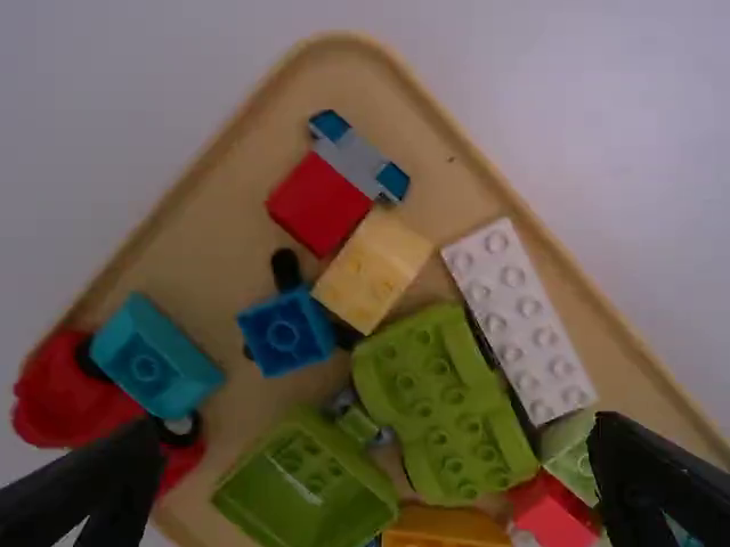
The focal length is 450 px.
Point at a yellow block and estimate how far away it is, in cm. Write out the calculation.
Pixel: (383, 255)
Edge pixels: (338, 314), (405, 227)
Apparent size = sqrt((405 - 338)^2 + (314 - 227)^2) = 110 px
Actual size: about 4.8 cm
Distance = focal length * actual size / apparent size = 450 * 4.8 / 110 = 19.6 cm
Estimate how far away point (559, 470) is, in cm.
20.2
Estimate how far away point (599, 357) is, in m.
0.21
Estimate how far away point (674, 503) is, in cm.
6.9
